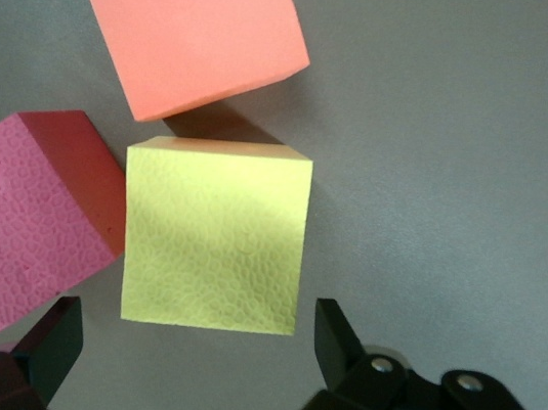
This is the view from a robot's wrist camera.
[request] Please report the left/right offset of the yellow block seen at column 216, row 208 from the gripper. Answer in a sentence.
[reply] In the left-right direction, the yellow block seen at column 216, row 208 is displaced from the claw by 0.8cm right.
[request] Please report the left/right offset of the pink block seen at column 16, row 218 from the gripper. Answer in a sentence.
[reply] In the left-right direction, the pink block seen at column 16, row 218 is displaced from the claw by 6.0cm left.
